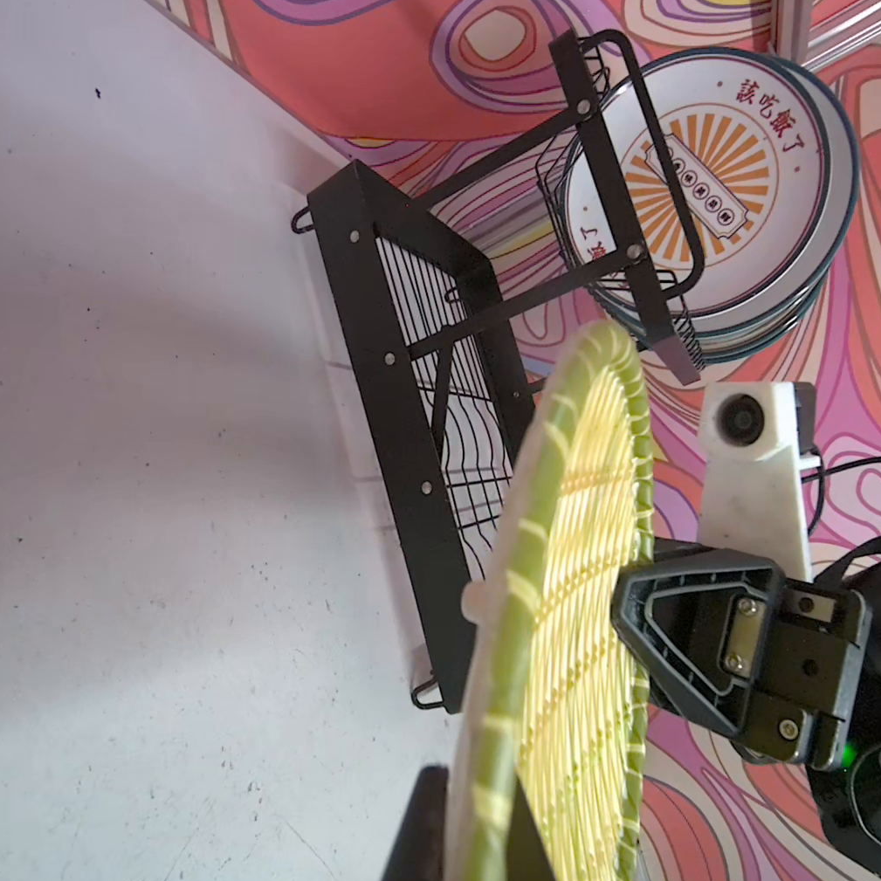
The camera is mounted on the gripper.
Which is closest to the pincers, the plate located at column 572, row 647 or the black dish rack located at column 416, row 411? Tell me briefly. The closer one is the plate.
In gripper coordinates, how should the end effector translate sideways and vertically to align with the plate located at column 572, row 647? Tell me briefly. Move 3.1 cm right and 2.8 cm down.
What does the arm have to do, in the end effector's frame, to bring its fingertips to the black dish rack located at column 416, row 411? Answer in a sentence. It's 3.2 cm left, 6.7 cm down and 33.5 cm forward in the gripper's frame.
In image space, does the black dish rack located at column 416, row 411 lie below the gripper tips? No.
